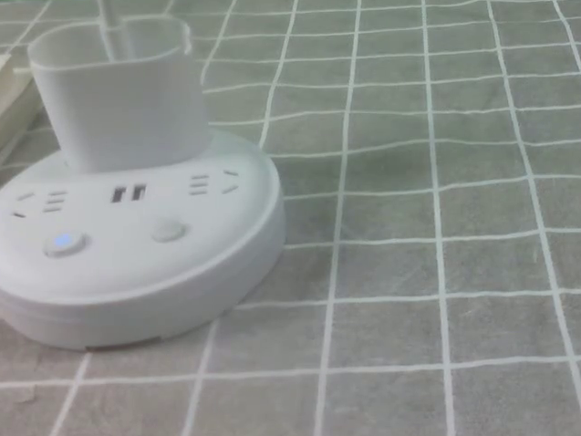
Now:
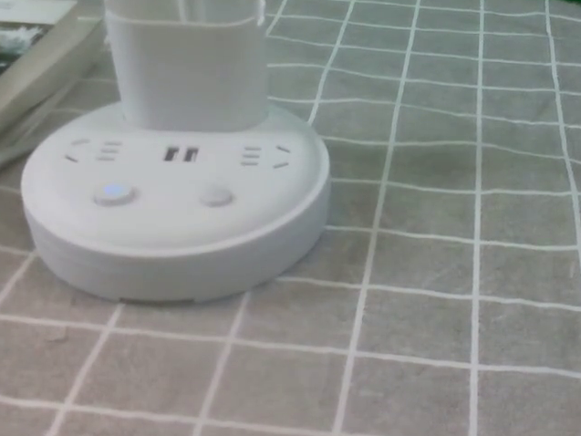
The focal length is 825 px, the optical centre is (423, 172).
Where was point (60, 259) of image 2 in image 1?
[21, 317]
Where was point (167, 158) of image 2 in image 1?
[115, 199]
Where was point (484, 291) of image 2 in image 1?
[450, 289]
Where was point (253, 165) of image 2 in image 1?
[202, 194]
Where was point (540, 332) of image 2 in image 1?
[509, 322]
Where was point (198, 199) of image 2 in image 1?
[150, 236]
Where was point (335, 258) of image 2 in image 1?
[297, 277]
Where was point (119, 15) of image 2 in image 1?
[43, 64]
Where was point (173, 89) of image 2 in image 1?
[113, 132]
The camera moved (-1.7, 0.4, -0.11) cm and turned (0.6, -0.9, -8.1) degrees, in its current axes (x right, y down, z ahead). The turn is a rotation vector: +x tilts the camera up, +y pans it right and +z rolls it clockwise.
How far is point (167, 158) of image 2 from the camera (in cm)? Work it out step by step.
In image 1: (115, 199)
Lens distortion: small
With the camera's turn undone = (115, 199) rotated by (-0.6, 0.9, 8.1) degrees = (128, 165)
Parallax in x = 128 - 167 = -39 px
Pixels from centre = 128 - 423 = -295 px
Depth = (focal length * move right - pixels from centre * move ahead) / parallax = (825 * (-1.7) - (-295) * (-0.11)) / (-39) = (-1402.5 - 32.45) / (-39) = -1434.95 / (-39) = 36.8 cm
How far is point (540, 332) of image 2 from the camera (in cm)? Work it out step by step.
In image 1: (509, 322)
Lens distortion: small
With the camera's turn undone = (509, 322) rotated by (-0.6, 0.9, 8.1) degrees = (500, 343)
Parallax in x = 500 - 540 = -40 px
Pixels from centre = 500 - 423 = 77 px
Depth = (focal length * move right - pixels from centre * move ahead) / parallax = (825 * (-1.7) - 77 * (-0.11)) / (-40) = (-1402.5 - (-8.47)) / (-40) = -1394.03 / (-40) = 34.9 cm
